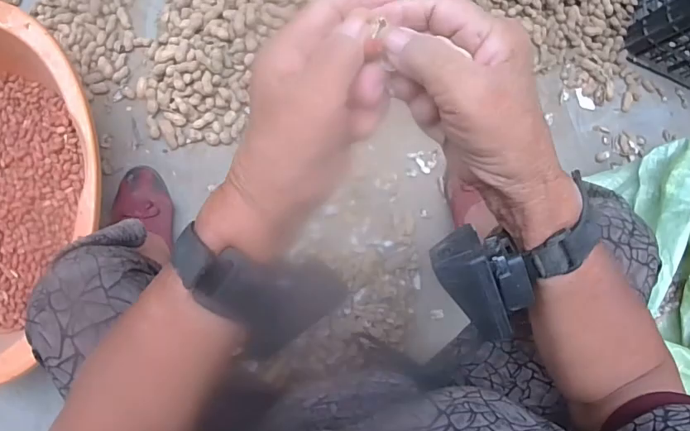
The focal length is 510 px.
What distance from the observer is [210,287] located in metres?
0.244

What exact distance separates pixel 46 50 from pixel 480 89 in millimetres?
522

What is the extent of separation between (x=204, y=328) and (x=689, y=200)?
0.616 meters

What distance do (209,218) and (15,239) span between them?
54.5cm

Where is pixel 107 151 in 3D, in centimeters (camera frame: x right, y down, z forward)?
(-35.2, -8.6, 69.2)

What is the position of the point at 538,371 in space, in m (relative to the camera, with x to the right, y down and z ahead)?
(0.154, 0.129, 0.377)

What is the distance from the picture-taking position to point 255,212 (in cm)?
24.0

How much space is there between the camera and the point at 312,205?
0.827ft

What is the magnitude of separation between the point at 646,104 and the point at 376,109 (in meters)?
0.813

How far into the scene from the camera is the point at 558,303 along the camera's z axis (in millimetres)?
284

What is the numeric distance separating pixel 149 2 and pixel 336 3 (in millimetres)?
603

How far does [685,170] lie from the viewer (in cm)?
58.2

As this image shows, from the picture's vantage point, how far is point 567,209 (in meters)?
0.254

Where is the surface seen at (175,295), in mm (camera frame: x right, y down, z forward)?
(-84, 42, 245)

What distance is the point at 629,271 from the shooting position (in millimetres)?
332

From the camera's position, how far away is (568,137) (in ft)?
2.684

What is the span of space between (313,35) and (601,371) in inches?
10.59

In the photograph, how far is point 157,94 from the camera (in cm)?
69.6
